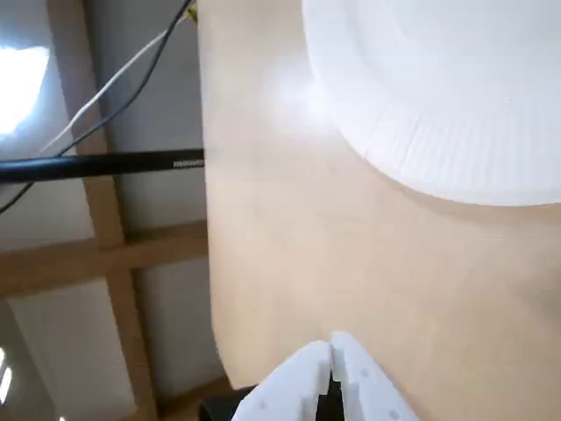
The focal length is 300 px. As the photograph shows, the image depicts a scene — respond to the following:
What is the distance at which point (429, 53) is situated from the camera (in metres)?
0.094

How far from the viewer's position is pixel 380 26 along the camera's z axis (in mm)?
107

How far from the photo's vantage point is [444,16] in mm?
89

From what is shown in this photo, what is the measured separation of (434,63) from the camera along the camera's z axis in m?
0.093

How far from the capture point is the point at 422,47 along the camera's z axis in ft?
0.313

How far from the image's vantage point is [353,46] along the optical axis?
0.382 ft

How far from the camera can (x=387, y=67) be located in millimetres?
107

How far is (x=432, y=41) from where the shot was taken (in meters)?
0.093

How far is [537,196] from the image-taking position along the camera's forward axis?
0.074 meters
